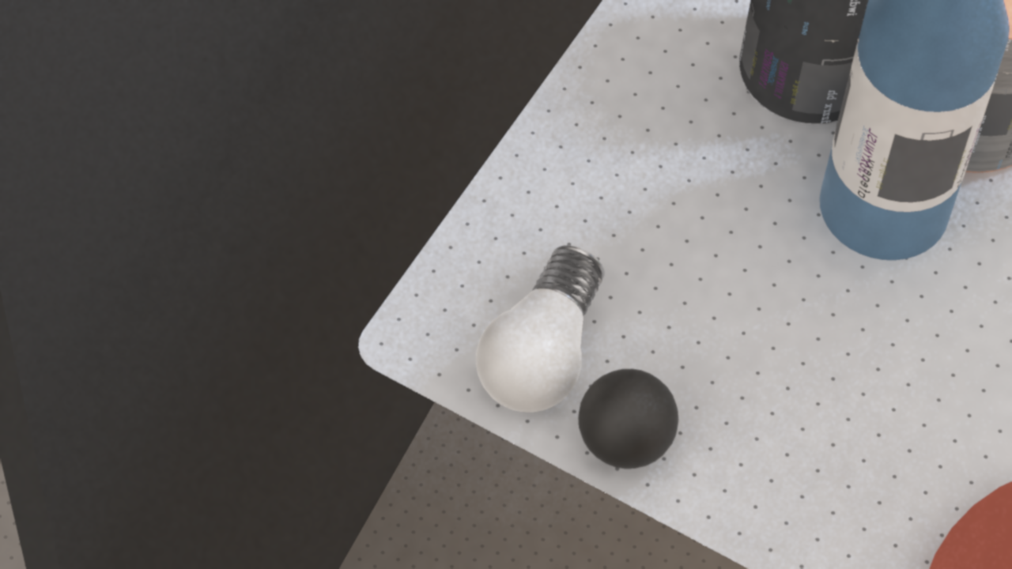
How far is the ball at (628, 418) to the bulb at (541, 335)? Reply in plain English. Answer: The distance from the ball at (628, 418) to the bulb at (541, 335) is 5.2 cm.
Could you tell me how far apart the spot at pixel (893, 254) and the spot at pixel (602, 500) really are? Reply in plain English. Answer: The real-world distance between the spot at pixel (893, 254) and the spot at pixel (602, 500) is approximately 64.8 cm.
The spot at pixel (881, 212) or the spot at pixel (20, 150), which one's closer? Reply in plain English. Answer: When the spot at pixel (20, 150) and the spot at pixel (881, 212) are compared by distance to the camera, the closer is the spot at pixel (20, 150).
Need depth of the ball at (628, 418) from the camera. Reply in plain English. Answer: Measured from the camera, the ball at (628, 418) is 114.7 cm away.
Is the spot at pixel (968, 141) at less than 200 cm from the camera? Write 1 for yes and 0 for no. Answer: 1
